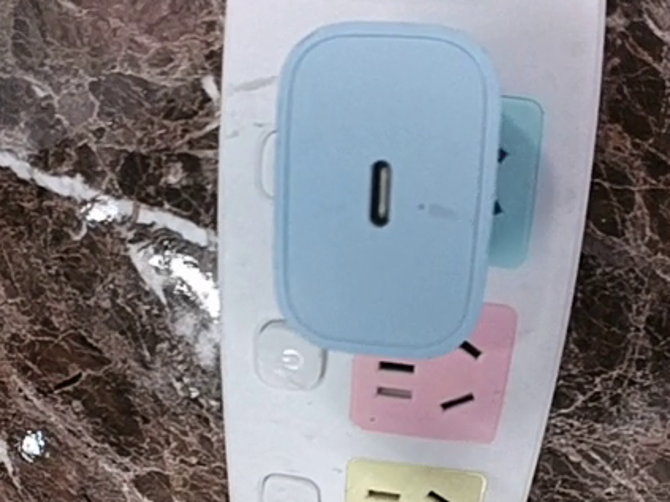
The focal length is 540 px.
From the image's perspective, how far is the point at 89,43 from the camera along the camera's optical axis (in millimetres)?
146

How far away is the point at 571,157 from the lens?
9.8 centimetres

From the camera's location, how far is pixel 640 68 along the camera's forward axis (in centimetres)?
11.8

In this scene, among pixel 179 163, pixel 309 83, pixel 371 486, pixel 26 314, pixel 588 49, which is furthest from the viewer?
pixel 26 314

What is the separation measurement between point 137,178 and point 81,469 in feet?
0.382

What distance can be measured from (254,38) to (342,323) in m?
0.067

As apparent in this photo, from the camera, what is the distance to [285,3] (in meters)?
0.103

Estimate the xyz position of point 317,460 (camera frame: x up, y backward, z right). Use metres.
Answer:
(-0.050, -0.125, -0.005)

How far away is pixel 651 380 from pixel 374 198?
11.6 cm

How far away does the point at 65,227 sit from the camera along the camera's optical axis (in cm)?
16.1

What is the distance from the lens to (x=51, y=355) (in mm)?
174

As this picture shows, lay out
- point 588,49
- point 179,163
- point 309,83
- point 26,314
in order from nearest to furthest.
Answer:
point 309,83 → point 588,49 → point 179,163 → point 26,314

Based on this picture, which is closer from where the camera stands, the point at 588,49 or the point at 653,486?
the point at 588,49

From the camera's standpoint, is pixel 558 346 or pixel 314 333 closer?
pixel 314 333

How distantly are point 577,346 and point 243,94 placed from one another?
106 mm

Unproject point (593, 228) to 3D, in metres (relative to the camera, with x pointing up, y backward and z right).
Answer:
(0.007, -0.129, 0.066)

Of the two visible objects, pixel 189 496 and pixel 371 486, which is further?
pixel 189 496

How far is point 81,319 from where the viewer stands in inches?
6.57

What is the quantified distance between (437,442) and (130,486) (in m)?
0.126

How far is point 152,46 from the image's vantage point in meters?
0.142

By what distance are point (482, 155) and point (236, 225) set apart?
2.62 inches

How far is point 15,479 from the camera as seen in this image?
19.5 centimetres

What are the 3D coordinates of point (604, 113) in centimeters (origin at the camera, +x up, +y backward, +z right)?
(3.6, -12.2, 6.7)
